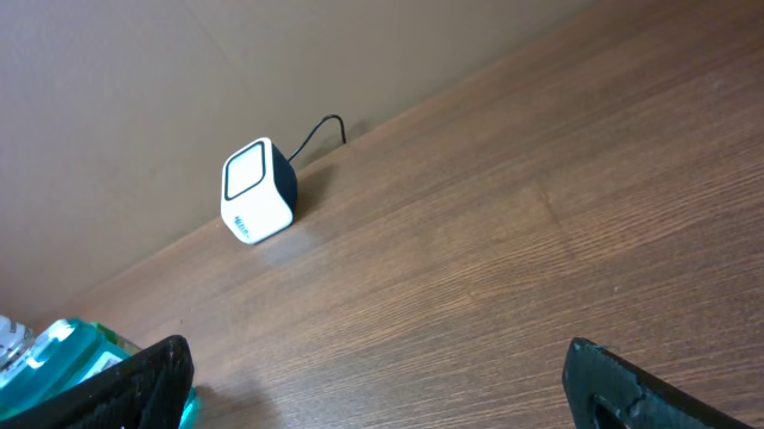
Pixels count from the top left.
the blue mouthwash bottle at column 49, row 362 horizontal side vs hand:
Left
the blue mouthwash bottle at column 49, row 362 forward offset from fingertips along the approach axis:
13.5 centimeters
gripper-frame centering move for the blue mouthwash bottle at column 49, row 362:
24.0 centimeters to the left, 14.4 centimeters down
